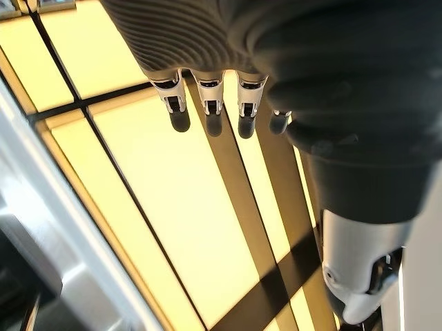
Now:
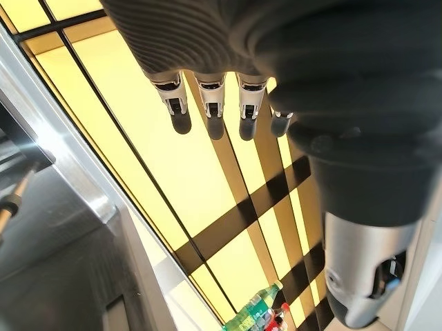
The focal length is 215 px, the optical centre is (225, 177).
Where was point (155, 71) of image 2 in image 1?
on the gripper
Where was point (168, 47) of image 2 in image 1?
on the gripper
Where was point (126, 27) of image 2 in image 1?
on the gripper
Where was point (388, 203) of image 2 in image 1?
on the gripper
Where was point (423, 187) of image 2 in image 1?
on the gripper
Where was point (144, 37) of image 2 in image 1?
on the gripper
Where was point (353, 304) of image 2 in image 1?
on the gripper
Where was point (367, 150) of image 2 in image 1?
on the gripper
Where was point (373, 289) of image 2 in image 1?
on the gripper
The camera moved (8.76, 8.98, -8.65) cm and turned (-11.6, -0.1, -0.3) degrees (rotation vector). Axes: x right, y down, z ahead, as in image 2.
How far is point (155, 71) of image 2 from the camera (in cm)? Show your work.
Same point in image 1: it moves with the camera, so can't triangulate
Depth ≈ 9.0 cm
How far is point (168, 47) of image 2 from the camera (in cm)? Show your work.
Same point in image 1: it moves with the camera, so can't triangulate
Depth ≈ 7.5 cm
